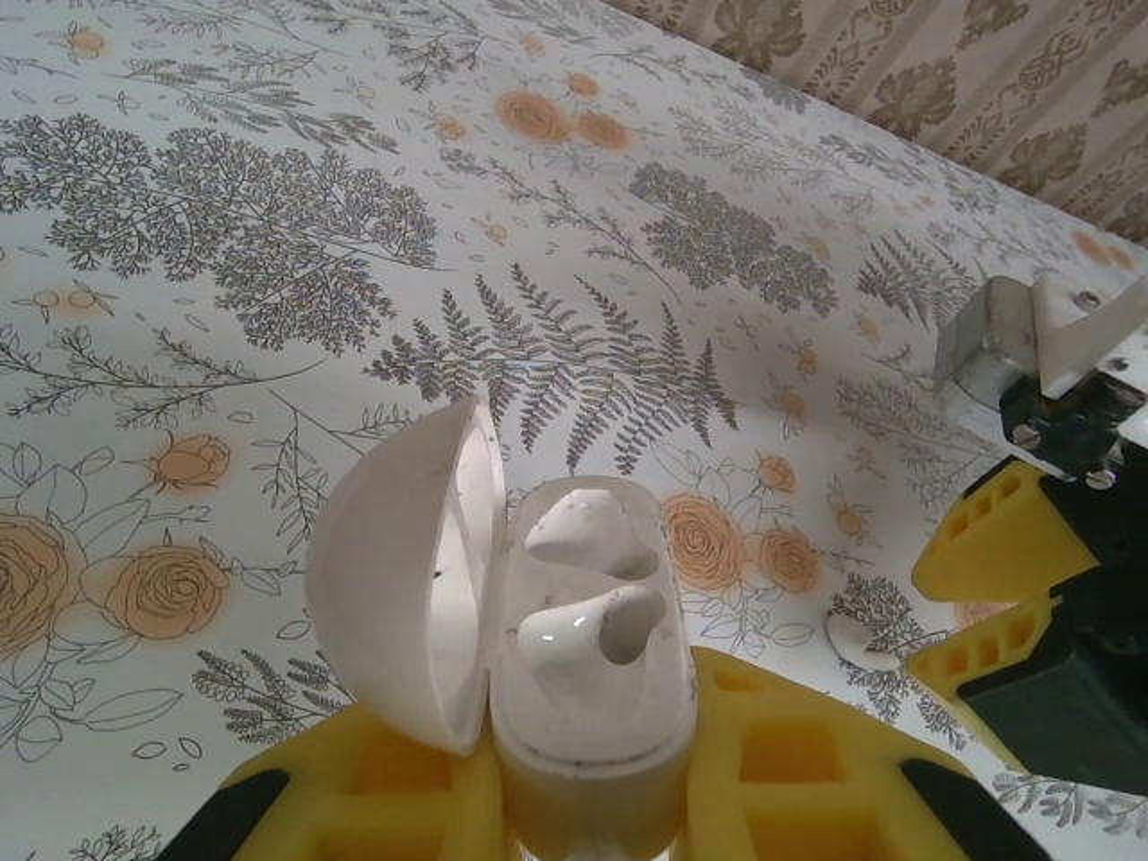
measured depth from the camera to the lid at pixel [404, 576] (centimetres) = 6.0
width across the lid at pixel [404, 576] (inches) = 0.7
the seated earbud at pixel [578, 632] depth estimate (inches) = 2.8
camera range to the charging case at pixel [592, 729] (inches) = 2.5
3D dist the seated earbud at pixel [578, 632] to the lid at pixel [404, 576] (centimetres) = 2.0
